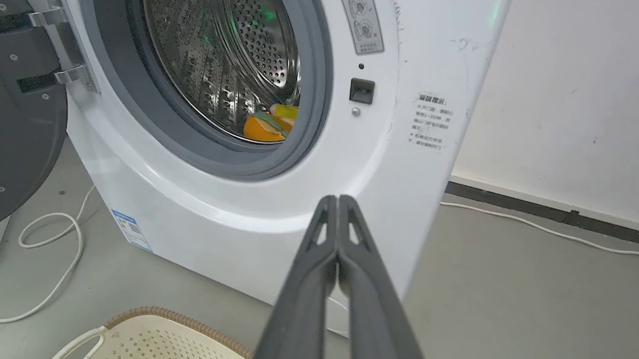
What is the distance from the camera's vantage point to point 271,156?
381mm

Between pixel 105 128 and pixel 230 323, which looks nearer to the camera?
pixel 105 128

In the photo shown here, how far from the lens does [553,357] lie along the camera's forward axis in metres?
0.534

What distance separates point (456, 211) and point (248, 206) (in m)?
0.617

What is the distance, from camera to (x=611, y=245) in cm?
72.0

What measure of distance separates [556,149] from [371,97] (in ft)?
2.200

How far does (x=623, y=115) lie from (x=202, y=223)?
878 millimetres

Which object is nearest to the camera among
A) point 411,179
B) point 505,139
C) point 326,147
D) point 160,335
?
point 411,179

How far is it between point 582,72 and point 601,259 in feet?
1.478

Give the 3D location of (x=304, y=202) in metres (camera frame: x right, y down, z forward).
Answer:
(-0.020, 0.031, 0.407)

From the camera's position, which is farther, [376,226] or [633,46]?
[633,46]

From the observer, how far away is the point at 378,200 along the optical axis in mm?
326

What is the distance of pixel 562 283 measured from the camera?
0.652 m

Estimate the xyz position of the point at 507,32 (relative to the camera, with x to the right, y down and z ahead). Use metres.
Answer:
(0.401, -0.315, 0.635)

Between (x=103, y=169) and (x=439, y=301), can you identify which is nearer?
(x=103, y=169)

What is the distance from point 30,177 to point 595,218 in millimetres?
1169

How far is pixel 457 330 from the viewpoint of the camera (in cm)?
58.1

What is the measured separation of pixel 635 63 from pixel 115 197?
41.50 inches

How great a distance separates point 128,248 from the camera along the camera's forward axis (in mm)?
734

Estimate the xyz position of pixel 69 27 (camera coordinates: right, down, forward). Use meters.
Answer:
(-0.328, -0.200, 0.403)

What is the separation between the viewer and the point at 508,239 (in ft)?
2.473

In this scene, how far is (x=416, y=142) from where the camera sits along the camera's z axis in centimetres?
27.1

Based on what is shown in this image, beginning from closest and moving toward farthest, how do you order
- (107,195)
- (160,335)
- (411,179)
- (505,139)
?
(411,179), (160,335), (107,195), (505,139)
